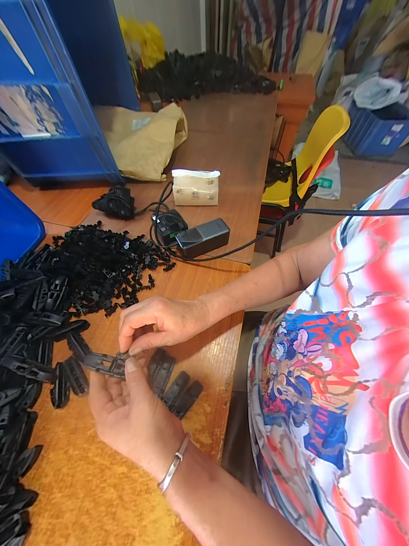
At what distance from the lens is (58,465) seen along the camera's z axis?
271 millimetres

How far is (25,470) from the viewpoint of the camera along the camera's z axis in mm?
261

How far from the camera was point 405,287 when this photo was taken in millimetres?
163

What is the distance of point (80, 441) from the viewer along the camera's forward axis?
0.284m

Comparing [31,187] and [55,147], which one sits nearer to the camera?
[55,147]

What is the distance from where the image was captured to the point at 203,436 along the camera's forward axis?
0.930ft

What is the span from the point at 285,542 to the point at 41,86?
0.874m

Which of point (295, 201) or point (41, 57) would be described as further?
point (295, 201)

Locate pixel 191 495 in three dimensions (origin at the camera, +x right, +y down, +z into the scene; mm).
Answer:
(-13, 225, 182)

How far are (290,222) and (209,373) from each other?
0.886m

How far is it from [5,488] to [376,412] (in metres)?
0.458

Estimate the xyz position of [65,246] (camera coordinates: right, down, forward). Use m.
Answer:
(-0.351, -0.066, 0.454)

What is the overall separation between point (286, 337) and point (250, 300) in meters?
0.077

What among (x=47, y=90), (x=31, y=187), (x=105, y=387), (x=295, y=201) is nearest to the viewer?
(x=105, y=387)

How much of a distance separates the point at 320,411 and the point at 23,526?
41.0 centimetres

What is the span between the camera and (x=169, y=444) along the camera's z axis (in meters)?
0.193

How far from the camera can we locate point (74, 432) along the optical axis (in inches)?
11.45

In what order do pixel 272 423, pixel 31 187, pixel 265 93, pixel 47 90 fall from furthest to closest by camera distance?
pixel 265 93 → pixel 31 187 → pixel 47 90 → pixel 272 423

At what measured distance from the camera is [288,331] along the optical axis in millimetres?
265

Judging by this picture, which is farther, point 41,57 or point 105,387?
point 41,57

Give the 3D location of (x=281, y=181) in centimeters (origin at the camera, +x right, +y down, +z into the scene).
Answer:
(41.2, -48.7, 96.2)

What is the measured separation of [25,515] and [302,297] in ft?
1.602

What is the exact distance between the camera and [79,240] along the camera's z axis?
46.2 centimetres
